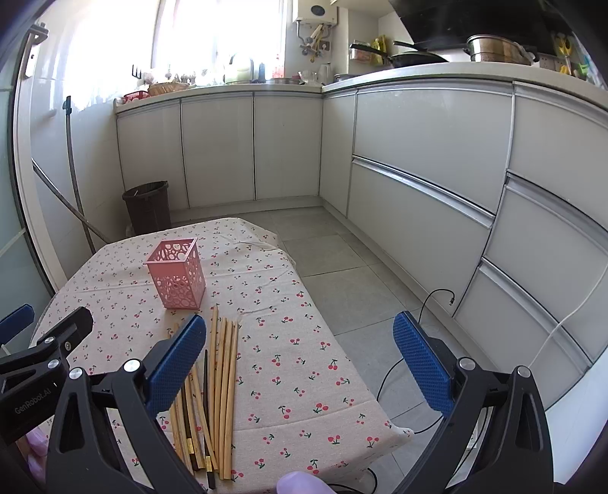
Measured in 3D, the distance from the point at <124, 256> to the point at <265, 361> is 48 centimetres.
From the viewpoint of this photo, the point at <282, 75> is 144 centimetres away.
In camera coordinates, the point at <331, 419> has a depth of 22 centimetres.
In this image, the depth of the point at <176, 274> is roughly 32 centimetres.
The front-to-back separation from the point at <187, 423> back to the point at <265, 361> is 10 centimetres.
